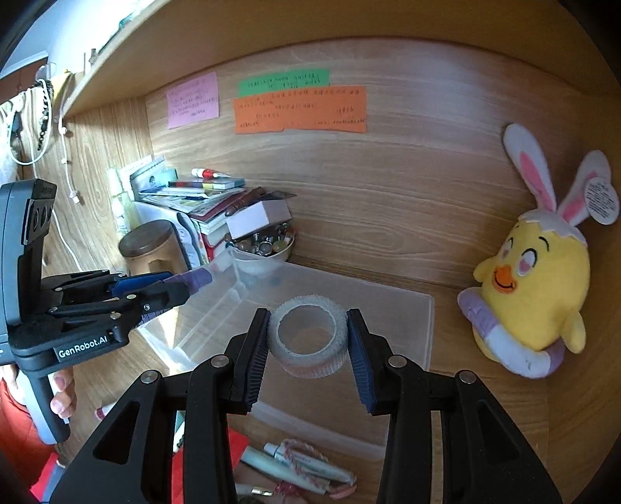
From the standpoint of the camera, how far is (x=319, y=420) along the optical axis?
0.191 metres

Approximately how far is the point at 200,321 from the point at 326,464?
0.717ft

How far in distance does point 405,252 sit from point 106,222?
56.9 cm

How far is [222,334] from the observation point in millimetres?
283

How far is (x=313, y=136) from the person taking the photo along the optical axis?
0.300 metres

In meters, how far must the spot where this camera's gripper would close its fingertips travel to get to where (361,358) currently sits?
0.052

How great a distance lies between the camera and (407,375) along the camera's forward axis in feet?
0.214

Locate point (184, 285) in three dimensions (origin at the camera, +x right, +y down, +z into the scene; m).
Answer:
(-0.093, 0.021, 0.167)

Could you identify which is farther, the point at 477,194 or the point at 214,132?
the point at 214,132

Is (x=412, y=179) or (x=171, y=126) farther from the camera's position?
(x=171, y=126)

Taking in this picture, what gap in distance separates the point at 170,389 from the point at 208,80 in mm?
433

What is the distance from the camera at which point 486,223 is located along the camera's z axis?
25.6 centimetres

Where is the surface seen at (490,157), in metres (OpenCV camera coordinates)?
(0.227, -0.124, 0.212)

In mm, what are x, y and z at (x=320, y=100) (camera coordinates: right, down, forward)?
(19, -208, 267)

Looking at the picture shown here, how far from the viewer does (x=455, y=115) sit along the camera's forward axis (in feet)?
0.678

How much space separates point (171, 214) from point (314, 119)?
0.235 meters

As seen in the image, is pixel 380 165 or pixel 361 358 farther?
pixel 380 165

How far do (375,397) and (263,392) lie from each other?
19.5cm

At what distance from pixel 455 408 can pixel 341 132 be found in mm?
312

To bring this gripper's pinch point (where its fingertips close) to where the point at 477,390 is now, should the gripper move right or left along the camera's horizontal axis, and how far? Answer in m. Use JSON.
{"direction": "right", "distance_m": 0.053}

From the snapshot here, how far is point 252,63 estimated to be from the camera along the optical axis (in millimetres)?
261

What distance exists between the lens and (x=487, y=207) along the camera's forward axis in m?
0.245

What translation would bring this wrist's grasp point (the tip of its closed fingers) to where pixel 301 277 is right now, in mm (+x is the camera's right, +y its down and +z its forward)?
(-6, -14, 144)

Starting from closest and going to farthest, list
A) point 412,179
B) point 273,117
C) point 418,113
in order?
1. point 418,113
2. point 412,179
3. point 273,117

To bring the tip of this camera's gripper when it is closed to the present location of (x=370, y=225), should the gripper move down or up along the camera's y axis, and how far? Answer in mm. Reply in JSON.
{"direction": "up", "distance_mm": 85}

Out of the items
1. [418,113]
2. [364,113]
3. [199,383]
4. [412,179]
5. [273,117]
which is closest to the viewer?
[199,383]

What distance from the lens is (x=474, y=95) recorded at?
0.588ft
